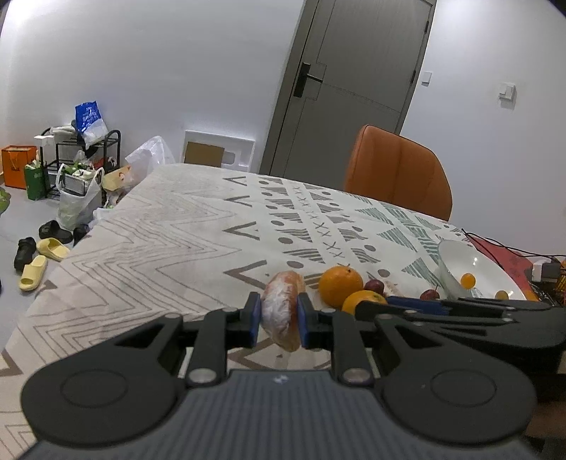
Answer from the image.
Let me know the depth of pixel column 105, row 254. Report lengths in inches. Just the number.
8.4
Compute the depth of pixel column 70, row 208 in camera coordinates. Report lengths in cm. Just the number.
117.1
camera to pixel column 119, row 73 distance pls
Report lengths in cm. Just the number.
122.0
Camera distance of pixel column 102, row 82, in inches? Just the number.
48.2
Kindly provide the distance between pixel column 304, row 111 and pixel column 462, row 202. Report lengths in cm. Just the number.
107.9
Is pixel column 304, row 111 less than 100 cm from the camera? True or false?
False.
